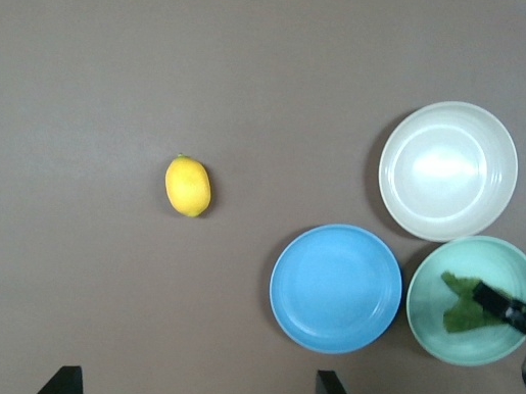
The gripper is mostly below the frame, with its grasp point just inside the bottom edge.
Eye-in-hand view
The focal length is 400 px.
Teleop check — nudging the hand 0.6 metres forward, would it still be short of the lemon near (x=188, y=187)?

no

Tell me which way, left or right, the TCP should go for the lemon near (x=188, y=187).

left

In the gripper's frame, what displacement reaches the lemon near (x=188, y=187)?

left: 0.040 metres, up: 0.101 metres, forward: 0.392 metres

